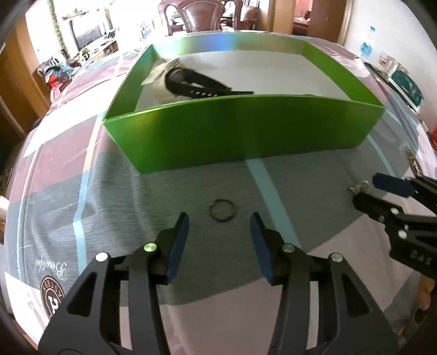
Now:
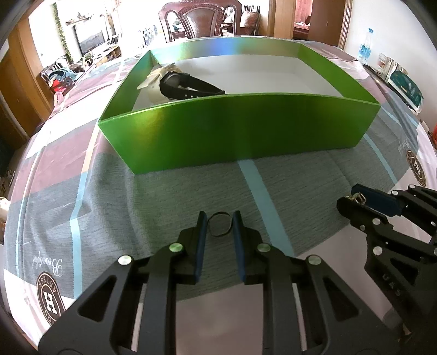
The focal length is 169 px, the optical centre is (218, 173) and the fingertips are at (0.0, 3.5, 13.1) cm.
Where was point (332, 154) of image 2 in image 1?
[337, 154]
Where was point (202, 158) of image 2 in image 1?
[210, 157]
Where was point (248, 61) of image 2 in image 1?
[252, 56]
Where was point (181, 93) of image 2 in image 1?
[186, 89]
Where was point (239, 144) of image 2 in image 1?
[246, 143]
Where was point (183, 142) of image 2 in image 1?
[192, 141]
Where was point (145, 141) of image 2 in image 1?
[151, 140]
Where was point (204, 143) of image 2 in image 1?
[213, 142]
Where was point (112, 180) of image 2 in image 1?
[117, 180]
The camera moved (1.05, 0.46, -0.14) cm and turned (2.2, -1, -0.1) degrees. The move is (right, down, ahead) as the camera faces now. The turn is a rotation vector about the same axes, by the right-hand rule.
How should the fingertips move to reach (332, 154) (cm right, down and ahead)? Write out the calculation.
Match in image 1: (337, 154)
Lens distortion: too large to triangulate
Estimated depth: about 16.2 cm
Right of the camera: about 13.2 cm
Down from the camera: about -2.2 cm
From the fingertips = (right, down, depth) - fingertips = (13.2, -2.2, 16.2) - (0.0, 3.5, 13.1) = (13.2, -5.7, 3.1) cm
Between the fingers? no
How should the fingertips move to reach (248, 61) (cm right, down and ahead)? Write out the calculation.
Match in image 1: (252, 56)
Lens distortion: too large to triangulate
Estimated depth: about 24.5 cm
Right of the camera: about 5.3 cm
Down from the camera: about -19.8 cm
From the fingertips = (right, down, depth) - fingertips = (5.3, -19.8, 24.5) - (0.0, 3.5, 13.1) = (5.3, -23.3, 11.4) cm
Between the fingers? no
